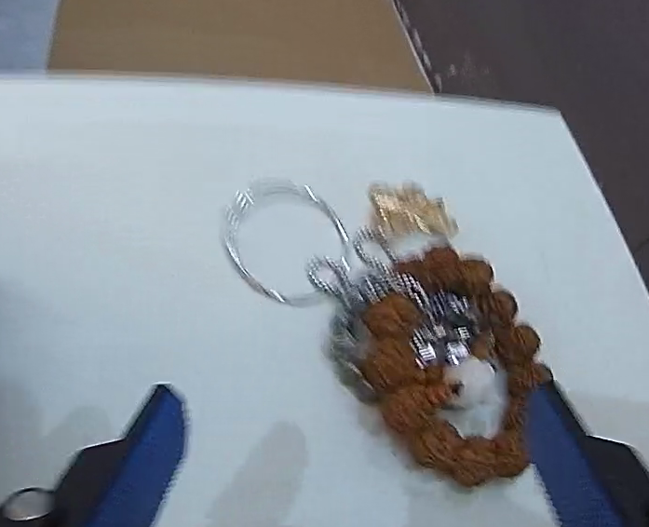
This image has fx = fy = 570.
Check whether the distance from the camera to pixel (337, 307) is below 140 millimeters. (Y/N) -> N
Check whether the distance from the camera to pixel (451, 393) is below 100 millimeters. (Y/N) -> N
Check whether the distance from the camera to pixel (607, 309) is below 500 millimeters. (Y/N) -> Y
